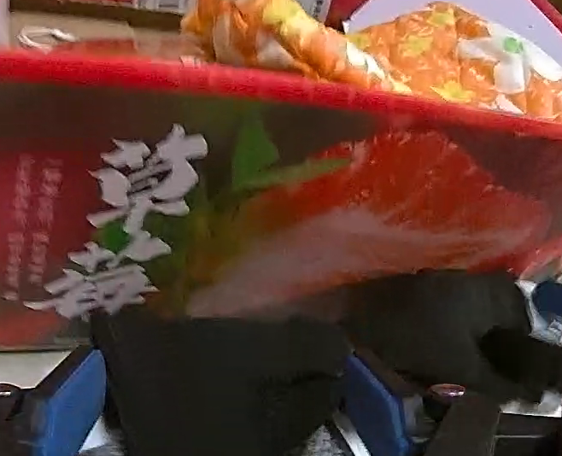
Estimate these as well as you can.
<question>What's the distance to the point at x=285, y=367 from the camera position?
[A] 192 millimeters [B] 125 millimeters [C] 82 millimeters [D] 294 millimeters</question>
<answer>A</answer>
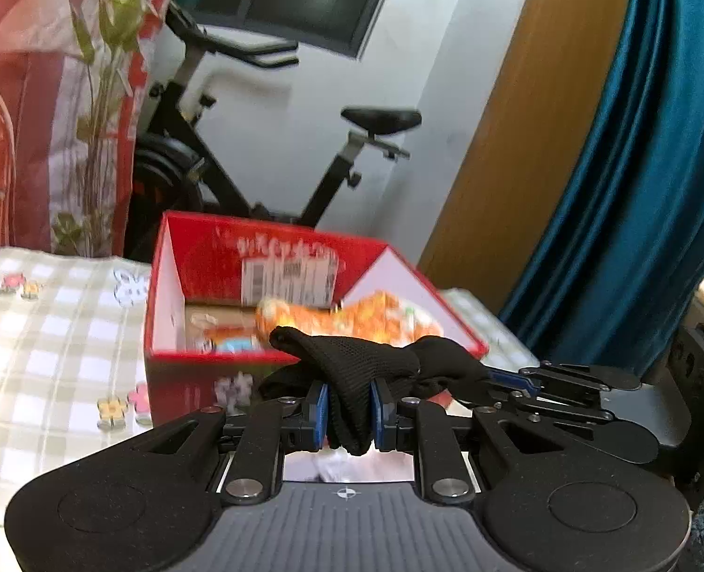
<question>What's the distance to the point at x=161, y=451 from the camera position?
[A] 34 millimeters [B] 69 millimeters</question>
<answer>B</answer>
